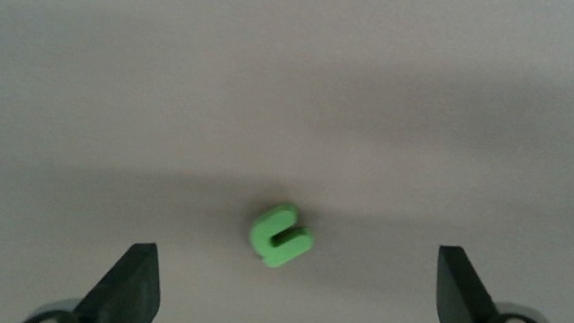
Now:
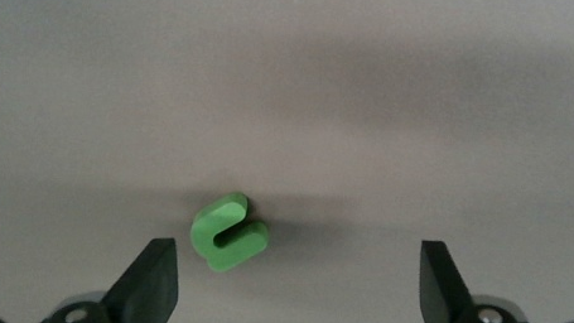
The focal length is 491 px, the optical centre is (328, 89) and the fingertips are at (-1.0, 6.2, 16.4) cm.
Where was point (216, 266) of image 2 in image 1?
[270, 262]
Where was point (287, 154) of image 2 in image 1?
[329, 171]
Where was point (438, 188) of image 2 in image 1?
[452, 198]
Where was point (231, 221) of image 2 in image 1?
[284, 226]
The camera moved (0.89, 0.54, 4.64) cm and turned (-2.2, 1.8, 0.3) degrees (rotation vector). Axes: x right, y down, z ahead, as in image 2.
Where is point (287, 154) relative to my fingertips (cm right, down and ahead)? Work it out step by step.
In image 1: (329, 171)
Lens distortion: small
Without the rotation = (329, 171) rotated by (2.2, -1.8, -0.3) degrees = (314, 152)
Shift in x = 314 − 287 = 27 px
Pixels from centre = 314 − 328 = -14 px
Depth = (focal length × move right − pixels from centre × move ahead) / shift = (491 × 0.89 − (-14) × 4.64) / 27 = (436.99 − (-64.96)) / 27 = 501.95 / 27 = 18.6 cm
Right of the camera = (x − centre x) × depth / focal length = (287 − 328) × 18.6 / 491 = -1.6 cm
Down from the camera = (y − centre y) × depth / focal length = (154 − 89) × 18.6 / 491 = 2.5 cm
Offset = (right, down, depth) − fingertips = (-1.6, 2.5, 18.6) − (-1.0, 6.2, 16.4) = (-0.6, -3.7, 2.2) cm
Would the fingertips close on that exact spot? no
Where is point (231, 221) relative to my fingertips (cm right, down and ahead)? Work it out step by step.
In image 1: (284, 226)
Lens distortion: small
Without the rotation = (284, 226) rotated by (2.2, -1.8, -0.3) degrees = (270, 207)
Shift in x = 270 − 231 = 39 px
Pixels from centre = 270 − 328 = -58 px
Depth = (focal length × move right − pixels from centre × move ahead) / shift = (491 × 0.89 − (-58) × 4.64) / 39 = (436.99 − (-269.12)) / 39 = 706.11 / 39 = 18.1 cm
Right of the camera = (x − centre x) × depth / focal length = (231 − 328) × 18.1 / 491 = -3.6 cm
Down from the camera = (y − centre y) × depth / focal length = (221 − 89) × 18.1 / 491 = 4.9 cm
Offset = (right, down, depth) − fingertips = (-3.6, 4.9, 18.1) − (-1.0, 6.2, 16.4) = (-2.6, -1.3, 1.7) cm
Would the fingertips close on that exact spot? no
